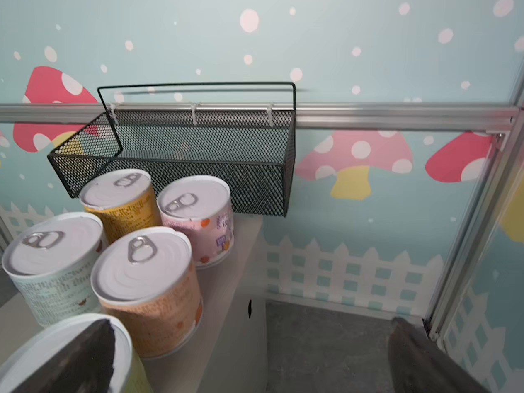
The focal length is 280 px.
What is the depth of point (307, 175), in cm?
53.9
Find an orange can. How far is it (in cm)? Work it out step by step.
Location: (144, 281)
Opposite edges: (124, 236), (184, 343)
Size in the image = sqrt((184 - 124)^2 + (343 - 236)^2) = 123 px
Physical size ≈ 9.6 cm
Depth = focal length * physical size / size in the image = 280 * 9.6 / 123 = 21.9 cm
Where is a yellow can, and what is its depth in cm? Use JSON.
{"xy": [117, 196], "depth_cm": 29.7}
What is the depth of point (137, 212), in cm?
30.0
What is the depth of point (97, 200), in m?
0.294
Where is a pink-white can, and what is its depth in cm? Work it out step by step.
Location: (194, 202)
Opposite edges: (188, 177), (212, 264)
Size in the image = sqrt((212 - 188)^2 + (264 - 177)^2) = 90 px
Physical size ≈ 9.2 cm
Depth = focal length * physical size / size in the image = 280 * 9.2 / 90 = 28.6 cm
